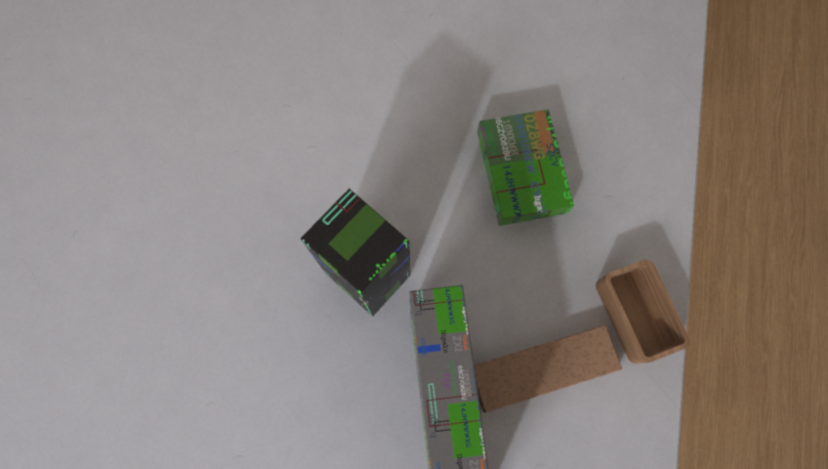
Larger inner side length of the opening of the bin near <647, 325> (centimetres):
6 centimeters
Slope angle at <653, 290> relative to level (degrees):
89 degrees
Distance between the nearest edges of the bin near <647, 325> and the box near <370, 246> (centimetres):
14 centimeters
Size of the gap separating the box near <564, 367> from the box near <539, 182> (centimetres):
9 centimeters
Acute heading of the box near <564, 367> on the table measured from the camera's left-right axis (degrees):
17 degrees
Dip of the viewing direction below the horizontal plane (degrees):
75 degrees
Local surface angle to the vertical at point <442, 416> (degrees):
90 degrees
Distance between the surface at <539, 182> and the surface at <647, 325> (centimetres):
13 centimeters
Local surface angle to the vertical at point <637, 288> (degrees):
90 degrees
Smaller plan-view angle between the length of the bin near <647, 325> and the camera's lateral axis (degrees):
69 degrees
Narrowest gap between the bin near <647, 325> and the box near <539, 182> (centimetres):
6 centimeters
